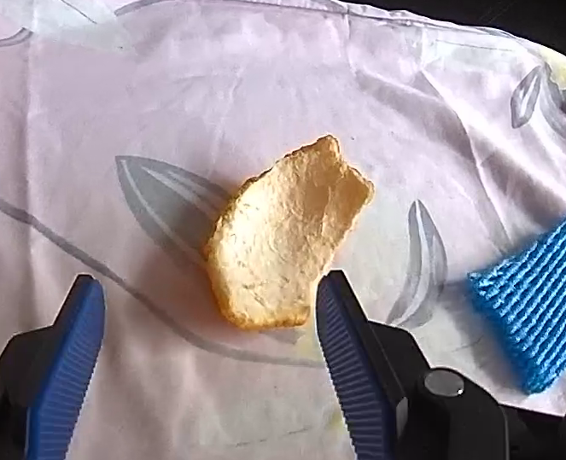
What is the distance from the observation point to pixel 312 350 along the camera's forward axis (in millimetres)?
173

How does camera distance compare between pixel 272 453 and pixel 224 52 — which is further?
pixel 224 52

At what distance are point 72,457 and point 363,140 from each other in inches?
7.06

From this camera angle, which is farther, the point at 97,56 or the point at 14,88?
the point at 97,56

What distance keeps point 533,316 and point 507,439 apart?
0.478 feet

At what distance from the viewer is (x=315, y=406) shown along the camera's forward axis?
163 mm

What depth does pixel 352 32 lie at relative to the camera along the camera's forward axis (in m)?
0.270

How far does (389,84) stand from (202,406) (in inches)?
7.50

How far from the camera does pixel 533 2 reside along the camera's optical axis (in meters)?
0.817

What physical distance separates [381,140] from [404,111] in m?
0.028

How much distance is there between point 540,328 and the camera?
7.75 inches

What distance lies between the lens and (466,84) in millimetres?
291

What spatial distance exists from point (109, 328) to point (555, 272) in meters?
0.187

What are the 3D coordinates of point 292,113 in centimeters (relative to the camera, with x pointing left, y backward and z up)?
(-0.5, -23.4, 5.2)

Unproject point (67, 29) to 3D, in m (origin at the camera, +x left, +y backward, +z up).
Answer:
(0.099, -0.217, 0.092)

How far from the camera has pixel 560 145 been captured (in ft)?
0.962

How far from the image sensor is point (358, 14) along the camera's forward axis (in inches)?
10.83

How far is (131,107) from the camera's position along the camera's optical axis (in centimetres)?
20.6

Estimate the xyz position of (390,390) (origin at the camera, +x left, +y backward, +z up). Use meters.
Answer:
(-0.018, -0.085, -0.027)

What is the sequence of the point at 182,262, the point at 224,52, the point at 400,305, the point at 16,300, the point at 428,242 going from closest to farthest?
the point at 16,300
the point at 182,262
the point at 400,305
the point at 428,242
the point at 224,52

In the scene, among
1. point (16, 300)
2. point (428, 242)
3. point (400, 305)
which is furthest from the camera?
point (428, 242)

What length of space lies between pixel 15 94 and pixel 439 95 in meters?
0.214
